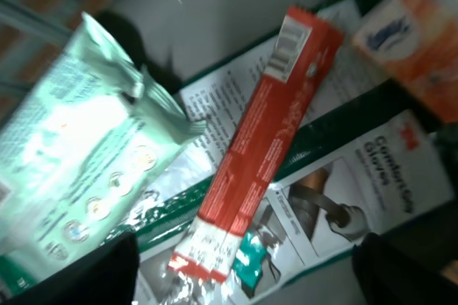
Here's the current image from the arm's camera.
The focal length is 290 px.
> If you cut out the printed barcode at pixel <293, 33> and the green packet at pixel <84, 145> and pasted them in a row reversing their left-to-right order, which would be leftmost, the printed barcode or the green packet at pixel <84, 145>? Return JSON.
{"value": "the printed barcode"}
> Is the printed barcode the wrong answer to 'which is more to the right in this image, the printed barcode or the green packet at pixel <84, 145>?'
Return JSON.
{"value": "no"}
